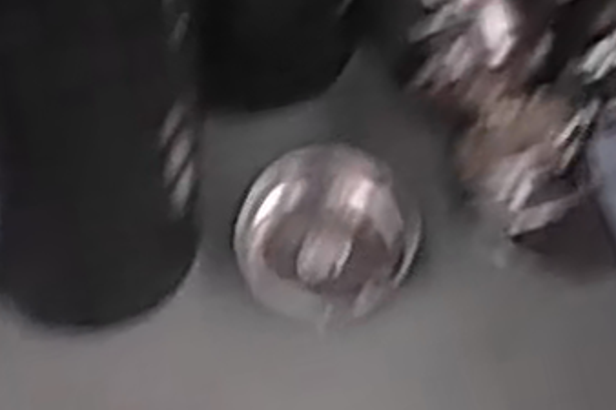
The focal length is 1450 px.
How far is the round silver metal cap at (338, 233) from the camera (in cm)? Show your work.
Opposite edges: (232, 236), (422, 236)
Physical size ≈ 5.0 cm
Size in the image = 422 - 232 = 190 px
Depth = focal length · physical size / size in the image = 1450 · 5.0 / 190 = 38.2 cm
